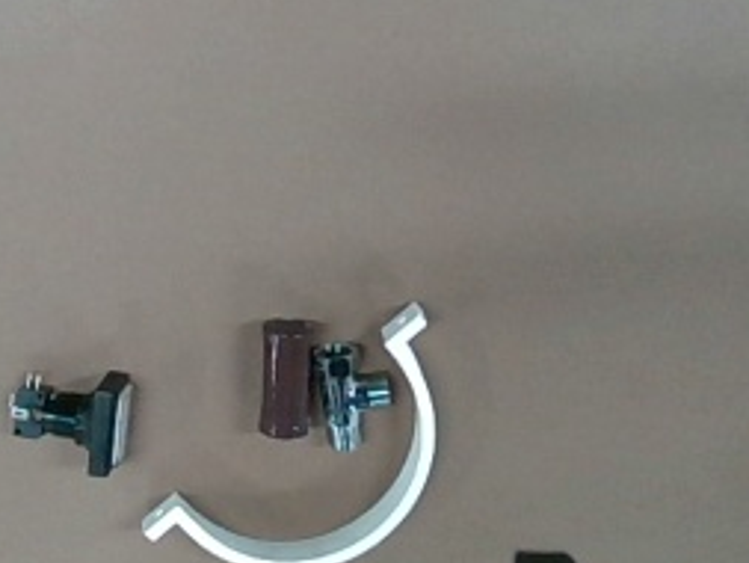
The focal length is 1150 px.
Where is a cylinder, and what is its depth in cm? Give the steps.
Pixel: (285, 333)
Edge pixels: (284, 438), (291, 322)
Size in pixels = √((291 - 284)² + (438 - 322)²) = 116 px
Real size ≈ 6.4 cm
Depth = focal length × real size / size in pixels = 1150 × 6.4 / 116 = 63.4 cm
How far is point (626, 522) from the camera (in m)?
0.671
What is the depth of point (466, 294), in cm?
64.3
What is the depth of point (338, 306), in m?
0.642
